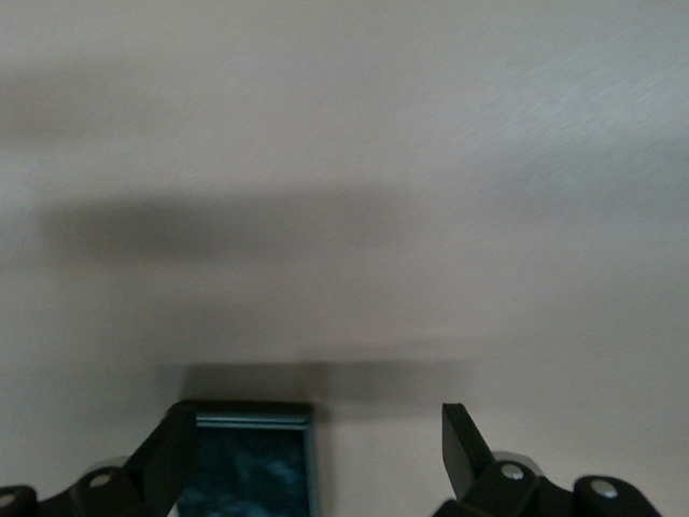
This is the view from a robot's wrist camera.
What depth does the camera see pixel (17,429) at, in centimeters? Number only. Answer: 22.1
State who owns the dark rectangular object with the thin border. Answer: Can't tell from the photo.
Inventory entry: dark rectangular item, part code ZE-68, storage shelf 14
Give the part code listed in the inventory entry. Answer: The part code is ZE-68.
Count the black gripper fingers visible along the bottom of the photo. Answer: There are two black gripper fingers.
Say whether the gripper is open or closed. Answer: It is open.
